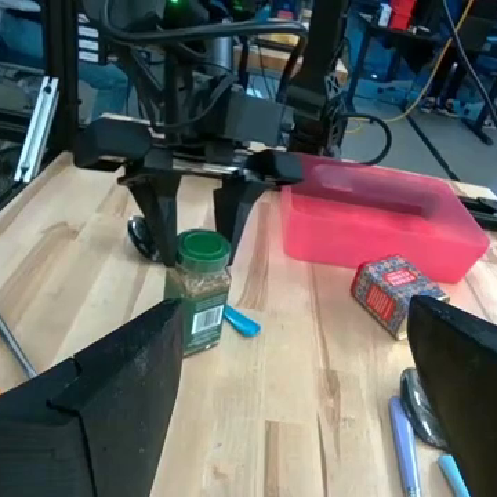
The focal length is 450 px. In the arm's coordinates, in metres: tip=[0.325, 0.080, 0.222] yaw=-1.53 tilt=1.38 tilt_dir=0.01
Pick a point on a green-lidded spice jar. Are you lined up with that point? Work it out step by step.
Green-lidded spice jar: pixel (198, 278)
Where the gripper would land if lowered straight down: below the image
Offset right in the image ≈ -0.043 m
Offset up in the image ≈ 0.200 m
Image right, in the arm's axes = (cos(yaw), sin(yaw)) = (cos(-1.53), sin(-1.53)) = (0.041, -0.999)
Image up, in the arm's axes = (-sin(yaw), cos(yaw)) = (0.999, 0.041)
Move = offset right × image right + offset up × image up = -0.043 × (0.041, -0.999) + 0.200 × (0.999, 0.041) = (0.198, 0.051) m
Goal = tip + move = (0.325, 0.080) + (0.198, 0.051) = (0.523, 0.131) m
Distance to move = √(0.198² + 0.051²) = 0.204 m
Lined up (within 0.02 m)? 0.204 ≥ 0.02, so no
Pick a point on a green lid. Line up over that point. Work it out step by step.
Green lid: pixel (203, 247)
Where the gripper would land if lowered straight down: below the image
Offset right in the image ≈ -0.042 m
Offset up in the image ≈ 0.216 m
Image right, in the arm's axes = (cos(yaw), sin(yaw)) = (cos(-1.53), sin(-1.53)) = (0.041, -0.999)
Image up, in the arm's axes = (-sin(yaw), cos(yaw)) = (0.999, 0.041)
Move = offset right × image right + offset up × image up = -0.042 × (0.041, -0.999) + 0.216 × (0.999, 0.041) = (0.214, 0.051) m
Goal = tip + move = (0.325, 0.080) + (0.214, 0.051) = (0.539, 0.131) m
Distance to move = √(0.214² + 0.051²) = 0.220 m
Lined up before moving (within 0.02 m)? 0.220 ≥ 0.02, so no
